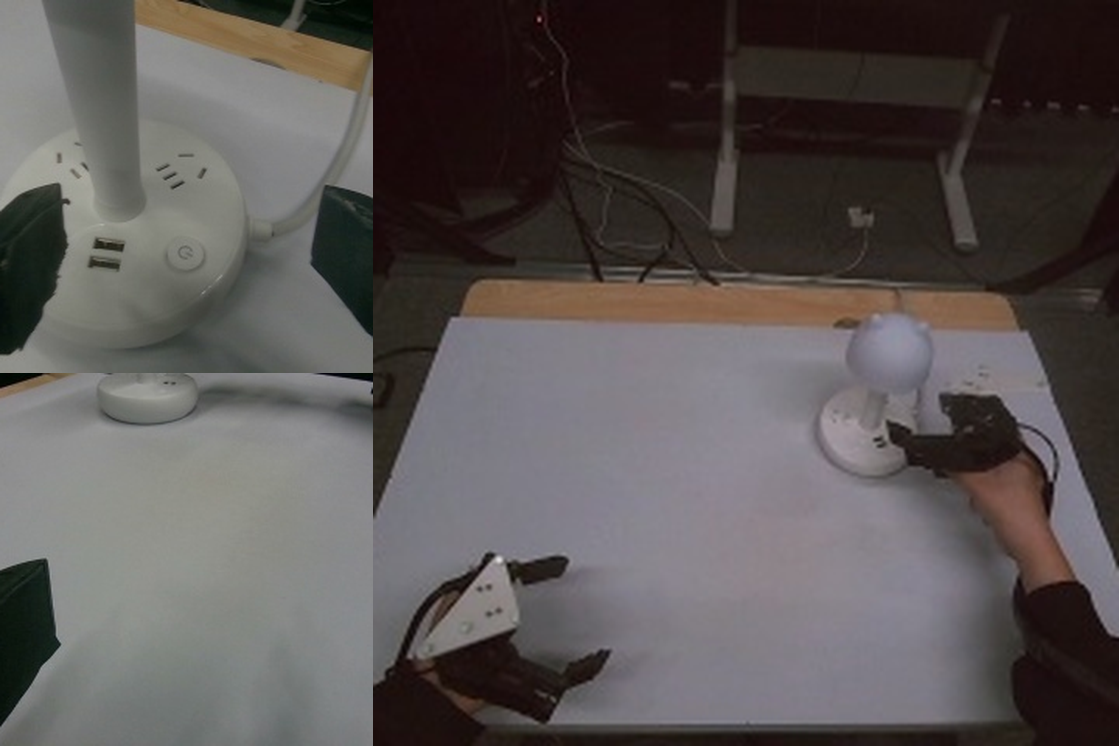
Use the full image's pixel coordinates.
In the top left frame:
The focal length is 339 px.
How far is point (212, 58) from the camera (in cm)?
27.6
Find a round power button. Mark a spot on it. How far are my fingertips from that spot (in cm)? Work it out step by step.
Where the fingertips would meet: pixel (181, 205), depth ≈ 11.2 cm
Round power button: pixel (184, 254), depth ≈ 14.0 cm
Forward = object depth − fingertip depth = 14.0 − 11.2 = 2.8 cm
Right of the fingertips ≈ 0.3 cm
Down from the fingertips ≈ 2.2 cm
Straight-line distance = √(forward² + right² + down²) = √(2.8² + 0.3² + 2.2²) = 3.6 cm
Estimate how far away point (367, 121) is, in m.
0.229
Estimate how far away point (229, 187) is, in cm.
16.2
